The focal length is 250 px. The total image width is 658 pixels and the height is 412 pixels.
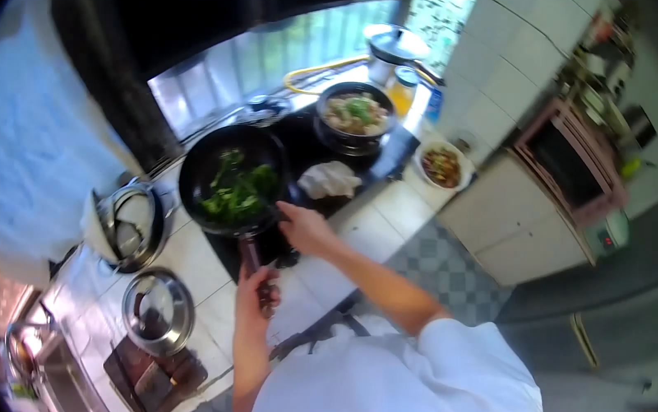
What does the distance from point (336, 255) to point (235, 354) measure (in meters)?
0.236

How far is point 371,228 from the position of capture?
710 millimetres

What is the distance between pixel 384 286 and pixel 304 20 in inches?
36.43

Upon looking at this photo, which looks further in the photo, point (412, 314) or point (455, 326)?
point (412, 314)

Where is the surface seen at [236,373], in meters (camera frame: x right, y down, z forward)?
(-0.156, 0.276, 0.332)

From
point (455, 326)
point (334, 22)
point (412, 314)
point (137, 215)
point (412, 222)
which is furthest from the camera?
point (334, 22)

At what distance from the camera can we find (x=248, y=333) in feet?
1.139

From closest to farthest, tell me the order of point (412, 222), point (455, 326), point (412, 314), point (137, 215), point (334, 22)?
point (455, 326), point (412, 314), point (137, 215), point (412, 222), point (334, 22)

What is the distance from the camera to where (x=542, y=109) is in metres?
0.553

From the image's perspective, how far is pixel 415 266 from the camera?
54.91 inches

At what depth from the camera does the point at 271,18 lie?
0.628m

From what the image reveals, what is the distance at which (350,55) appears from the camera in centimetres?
104.6

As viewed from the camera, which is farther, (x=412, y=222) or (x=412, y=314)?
(x=412, y=222)

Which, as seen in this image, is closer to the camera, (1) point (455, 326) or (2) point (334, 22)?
(1) point (455, 326)

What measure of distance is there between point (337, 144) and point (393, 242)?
33.2 centimetres

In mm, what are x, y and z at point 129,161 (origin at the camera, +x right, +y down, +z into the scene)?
(-595, -127, 571)

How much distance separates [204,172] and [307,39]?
2.197 ft

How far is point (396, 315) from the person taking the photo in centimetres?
37.6

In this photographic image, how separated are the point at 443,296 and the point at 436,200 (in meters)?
0.892

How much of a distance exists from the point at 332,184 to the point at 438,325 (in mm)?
415

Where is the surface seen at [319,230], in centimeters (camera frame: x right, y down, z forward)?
(-1.4, 3.9, 39.4)

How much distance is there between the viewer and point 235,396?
1.025ft

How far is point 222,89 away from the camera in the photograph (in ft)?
2.544
